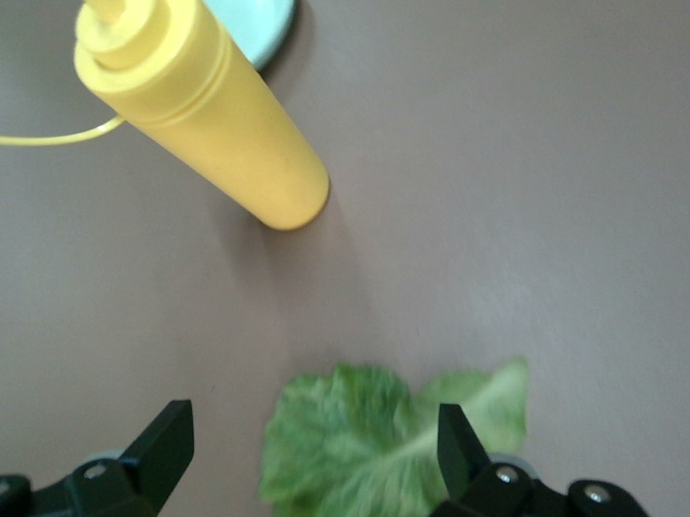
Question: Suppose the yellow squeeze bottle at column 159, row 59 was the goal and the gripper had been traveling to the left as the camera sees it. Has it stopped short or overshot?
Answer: stopped short

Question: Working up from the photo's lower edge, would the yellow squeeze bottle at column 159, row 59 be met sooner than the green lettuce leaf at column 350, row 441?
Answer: no

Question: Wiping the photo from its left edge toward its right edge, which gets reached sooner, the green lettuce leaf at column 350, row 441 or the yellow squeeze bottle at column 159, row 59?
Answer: the yellow squeeze bottle

